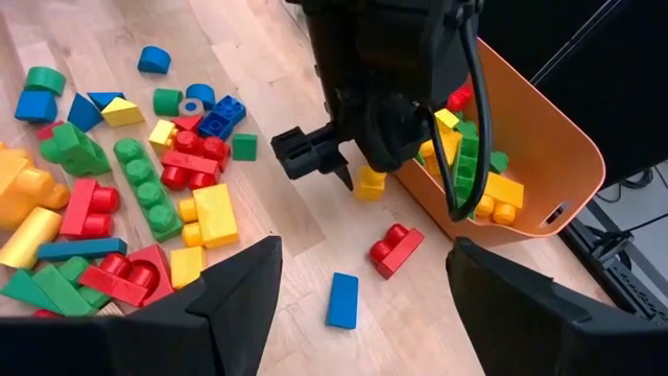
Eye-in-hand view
To fit around the blue block near (341, 311), the fingers should spread 1.2 in.
End to end, the blue block near (341, 311) spans about 2.2 in.
Comparing the blue block near (341, 311) and the small green block near (244, 141), the more distant object is the small green block.
